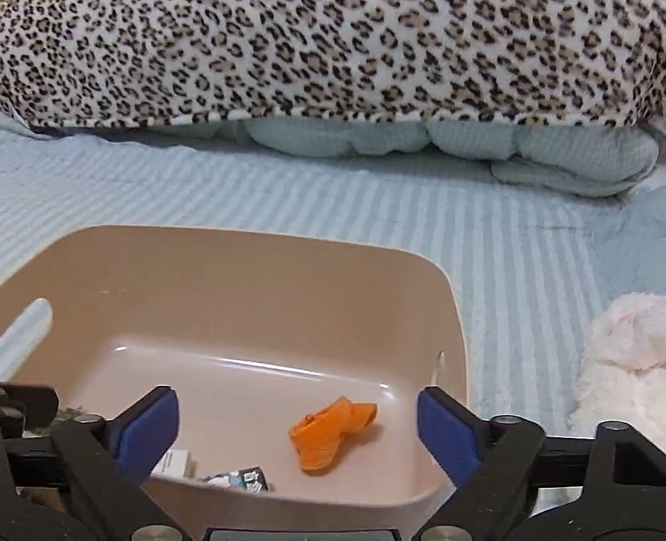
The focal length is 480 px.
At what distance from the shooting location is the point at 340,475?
0.313 m

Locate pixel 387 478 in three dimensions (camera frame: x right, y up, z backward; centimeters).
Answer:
(3.8, -14.1, -31.0)

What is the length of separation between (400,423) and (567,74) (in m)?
0.537

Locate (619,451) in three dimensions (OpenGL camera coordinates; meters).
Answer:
(0.056, -0.034, -0.079)

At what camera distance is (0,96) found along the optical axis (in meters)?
0.767

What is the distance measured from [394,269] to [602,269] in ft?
1.185

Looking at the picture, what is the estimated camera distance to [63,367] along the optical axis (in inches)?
13.74

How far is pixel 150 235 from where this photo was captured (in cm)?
35.8

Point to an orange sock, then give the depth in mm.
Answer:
(334, 432), 312 mm

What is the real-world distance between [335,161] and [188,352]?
0.463 m

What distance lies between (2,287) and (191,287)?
148mm

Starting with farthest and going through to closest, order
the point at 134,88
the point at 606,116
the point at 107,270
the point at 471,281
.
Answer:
the point at 134,88
the point at 606,116
the point at 471,281
the point at 107,270

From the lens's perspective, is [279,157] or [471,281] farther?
[279,157]

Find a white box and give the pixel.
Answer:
(177, 463)

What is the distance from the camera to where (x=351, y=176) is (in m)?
0.710

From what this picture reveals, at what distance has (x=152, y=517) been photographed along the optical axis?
0.060 m

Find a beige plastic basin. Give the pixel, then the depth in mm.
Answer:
[203, 255], 361 mm

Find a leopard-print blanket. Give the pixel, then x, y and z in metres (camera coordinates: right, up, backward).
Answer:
(328, 25), at (-0.003, 0.349, -0.641)

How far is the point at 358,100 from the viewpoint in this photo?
26.97 inches

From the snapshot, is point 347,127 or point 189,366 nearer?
point 189,366

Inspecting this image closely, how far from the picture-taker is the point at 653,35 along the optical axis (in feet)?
1.768

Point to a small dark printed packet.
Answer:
(242, 478)
